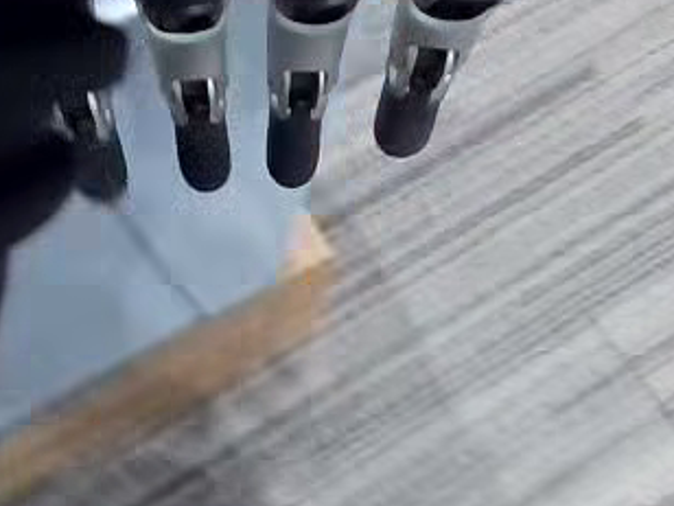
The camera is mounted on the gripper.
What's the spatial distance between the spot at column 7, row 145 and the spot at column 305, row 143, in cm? 10.5 cm or so.
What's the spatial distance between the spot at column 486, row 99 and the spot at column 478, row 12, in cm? 52.6 cm or so.
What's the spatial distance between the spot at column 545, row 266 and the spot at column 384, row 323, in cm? 13.7 cm or so.
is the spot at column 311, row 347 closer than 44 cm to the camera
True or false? false
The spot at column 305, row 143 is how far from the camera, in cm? Depth: 16.8 cm.
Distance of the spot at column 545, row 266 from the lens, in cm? Estimated at 59.3 cm.
